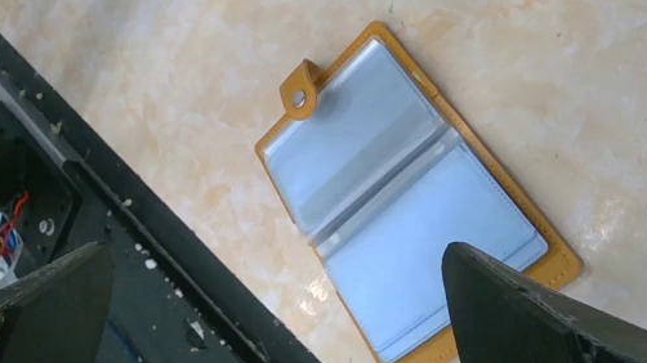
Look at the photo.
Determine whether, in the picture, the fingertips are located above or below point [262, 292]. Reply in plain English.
The fingertips appear above point [262, 292] in the picture.
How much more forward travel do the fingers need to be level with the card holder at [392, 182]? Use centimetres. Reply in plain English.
About 9.2 cm along the axis.
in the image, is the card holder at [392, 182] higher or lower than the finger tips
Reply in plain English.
In the image, the card holder at [392, 182] appears higher than the finger tips.
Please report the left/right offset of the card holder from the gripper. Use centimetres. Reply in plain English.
Estimate: 5.3 cm to the right.
